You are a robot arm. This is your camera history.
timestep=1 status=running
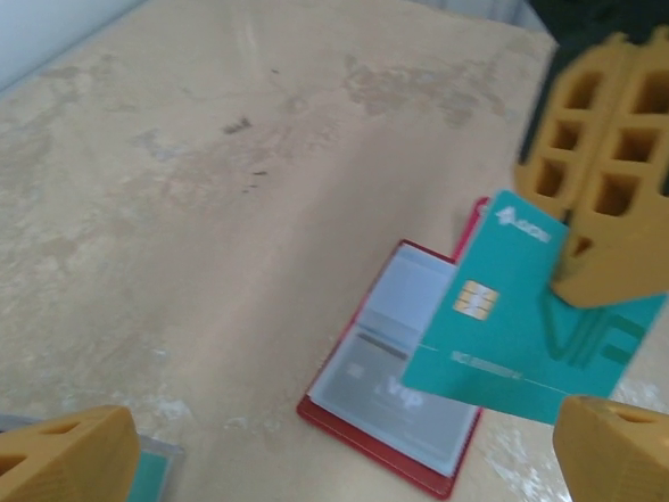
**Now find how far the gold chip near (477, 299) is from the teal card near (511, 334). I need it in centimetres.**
1.7 cm

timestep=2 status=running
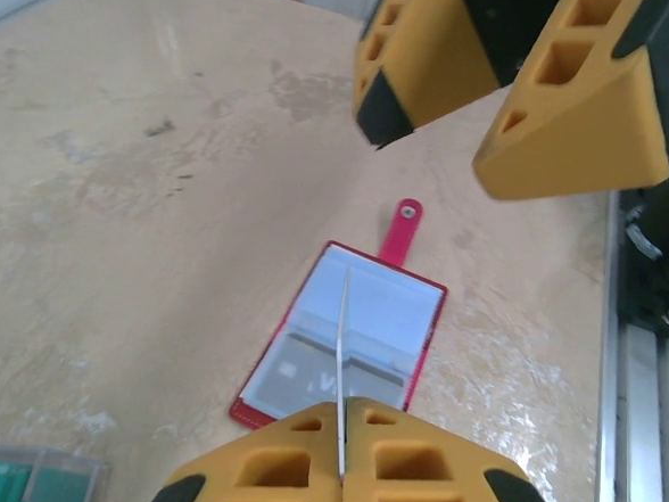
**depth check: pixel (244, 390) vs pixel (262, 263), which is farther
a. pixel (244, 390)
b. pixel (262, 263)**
b. pixel (262, 263)

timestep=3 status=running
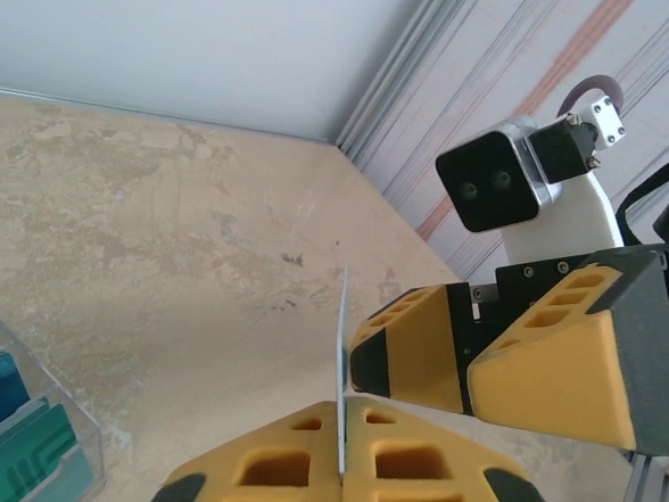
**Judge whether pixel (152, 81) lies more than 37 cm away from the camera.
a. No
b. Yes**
b. Yes

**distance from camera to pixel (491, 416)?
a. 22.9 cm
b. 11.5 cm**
b. 11.5 cm

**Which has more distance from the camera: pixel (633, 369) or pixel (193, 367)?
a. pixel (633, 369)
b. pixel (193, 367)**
b. pixel (193, 367)

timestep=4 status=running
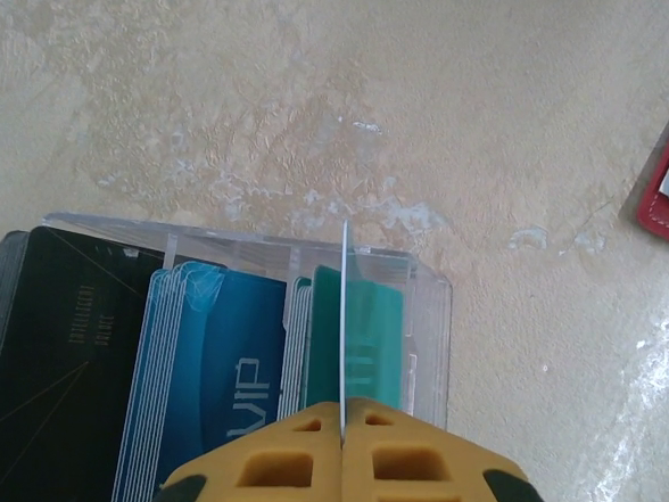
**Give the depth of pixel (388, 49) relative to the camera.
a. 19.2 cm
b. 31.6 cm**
a. 19.2 cm

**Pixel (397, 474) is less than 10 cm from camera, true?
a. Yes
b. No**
a. Yes

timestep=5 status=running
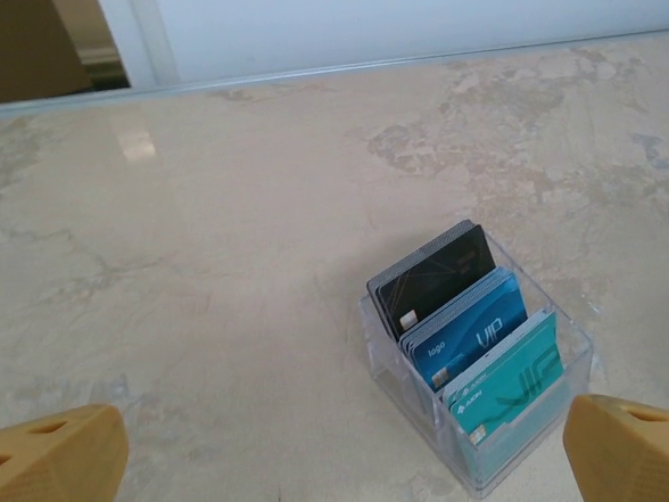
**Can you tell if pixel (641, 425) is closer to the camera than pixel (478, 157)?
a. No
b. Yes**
b. Yes

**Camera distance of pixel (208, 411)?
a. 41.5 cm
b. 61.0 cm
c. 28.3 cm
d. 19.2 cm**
c. 28.3 cm

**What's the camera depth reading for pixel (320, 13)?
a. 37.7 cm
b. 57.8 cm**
b. 57.8 cm

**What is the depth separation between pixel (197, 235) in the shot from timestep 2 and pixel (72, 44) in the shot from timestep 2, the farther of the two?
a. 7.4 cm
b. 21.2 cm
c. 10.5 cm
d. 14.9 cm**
d. 14.9 cm

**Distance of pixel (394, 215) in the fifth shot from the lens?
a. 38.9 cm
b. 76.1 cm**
a. 38.9 cm

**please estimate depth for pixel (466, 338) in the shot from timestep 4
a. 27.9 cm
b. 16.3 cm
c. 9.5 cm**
b. 16.3 cm

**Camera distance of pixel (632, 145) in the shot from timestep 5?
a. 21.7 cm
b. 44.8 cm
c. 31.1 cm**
b. 44.8 cm

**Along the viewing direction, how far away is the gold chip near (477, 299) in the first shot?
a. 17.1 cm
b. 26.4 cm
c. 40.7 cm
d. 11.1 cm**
d. 11.1 cm

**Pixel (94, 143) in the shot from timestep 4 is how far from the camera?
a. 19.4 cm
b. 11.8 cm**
a. 19.4 cm

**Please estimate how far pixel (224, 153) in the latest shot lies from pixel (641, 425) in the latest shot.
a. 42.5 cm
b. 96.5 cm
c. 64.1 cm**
a. 42.5 cm

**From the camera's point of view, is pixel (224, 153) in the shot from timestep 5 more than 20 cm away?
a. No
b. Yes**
b. Yes

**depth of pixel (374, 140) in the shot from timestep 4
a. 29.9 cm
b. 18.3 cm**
b. 18.3 cm

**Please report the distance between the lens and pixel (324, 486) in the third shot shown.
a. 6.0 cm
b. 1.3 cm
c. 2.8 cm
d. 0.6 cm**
a. 6.0 cm

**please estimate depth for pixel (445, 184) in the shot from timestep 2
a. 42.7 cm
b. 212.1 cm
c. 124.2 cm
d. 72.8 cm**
a. 42.7 cm

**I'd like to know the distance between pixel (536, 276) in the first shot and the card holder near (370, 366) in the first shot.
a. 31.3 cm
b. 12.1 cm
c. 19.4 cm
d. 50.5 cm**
c. 19.4 cm

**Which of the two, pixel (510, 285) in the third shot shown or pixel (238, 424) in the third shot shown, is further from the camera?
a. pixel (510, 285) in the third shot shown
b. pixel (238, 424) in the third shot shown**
b. pixel (238, 424) in the third shot shown

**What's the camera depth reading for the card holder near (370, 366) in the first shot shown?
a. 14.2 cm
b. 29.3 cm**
b. 29.3 cm

